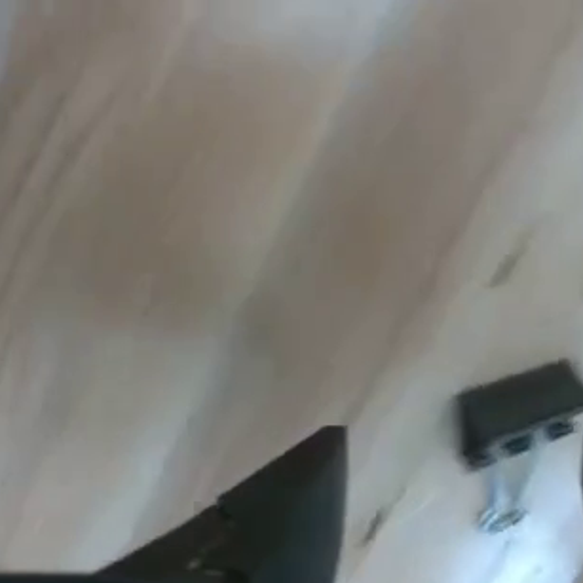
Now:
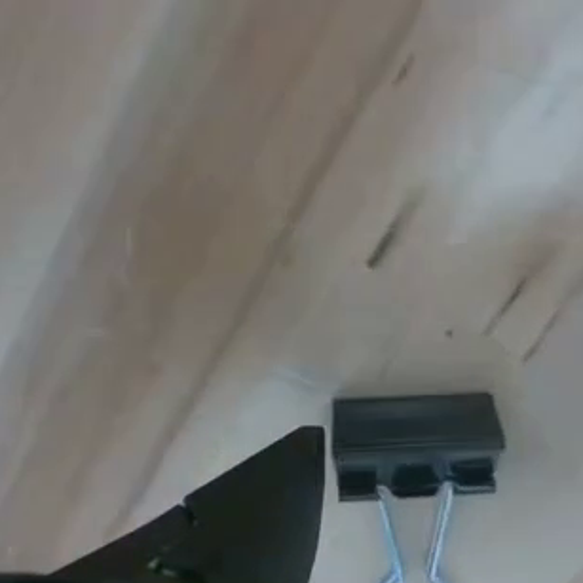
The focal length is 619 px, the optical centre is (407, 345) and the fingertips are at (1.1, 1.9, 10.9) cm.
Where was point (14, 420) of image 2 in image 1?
[192, 470]
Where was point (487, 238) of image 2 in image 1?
[582, 244]
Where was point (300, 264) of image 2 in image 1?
[438, 298]
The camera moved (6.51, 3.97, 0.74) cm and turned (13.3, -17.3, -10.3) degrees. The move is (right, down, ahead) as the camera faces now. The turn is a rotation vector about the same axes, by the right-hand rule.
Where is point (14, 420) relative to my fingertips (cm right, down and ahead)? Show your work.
Same point in image 1: (192, 470)
Lens distortion: small
Without the rotation = (192, 470) rotated by (-13.3, 17.3, 10.3) degrees = (347, 591)
Disparity in x = 347 - 14 = 333 px
Pixels from centre = 347 - 407 = -60 px
Depth = (focal length * move right - pixels from centre * move ahead) / disparity = (619 * 6.51 - (-60) * 0.74) / 333 = (4029.69 - (-44.4)) / 333 = 4074.09 / 333 = 12.2 cm
Right of the camera = (x - centre x) * depth / focal length = (14 - 407) * 12.2 / 619 = -7.7 cm
Down from the camera = (y - centre y) * depth / focal length = (420 - 345) * 12.2 / 619 = 1.5 cm
Offset = (right, down, depth) - fingertips = (-7.7, 1.5, 12.2) - (1.1, 1.9, 10.9) = (-8.8, -0.4, 1.3) cm
Between the fingers? no
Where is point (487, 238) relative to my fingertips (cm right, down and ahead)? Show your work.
Same point in image 1: (582, 244)
Lens distortion: small
Without the rotation = (582, 244) rotated by (-13.3, 17.3, 10.3) degrees = (813, 441)
Disparity in x = 813 - 487 = 326 px
Pixels from centre = 813 - 407 = 406 px
Depth = (focal length * move right - pixels from centre * move ahead) / disparity = (619 * 6.51 - 406 * 0.74) / 326 = (4029.69 - 300.44) / 326 = 3729.25 / 326 = 11.4 cm
Right of the camera = (x - centre x) * depth / focal length = (487 - 407) * 11.4 / 619 = 1.5 cm
Down from the camera = (y - centre y) * depth / focal length = (238 - 345) * 11.4 / 619 = -2.0 cm
Offset = (right, down, depth) - fingertips = (1.5, -2.0, 11.4) - (1.1, 1.9, 10.9) = (0.4, -3.9, 0.5) cm
Between the fingers? no
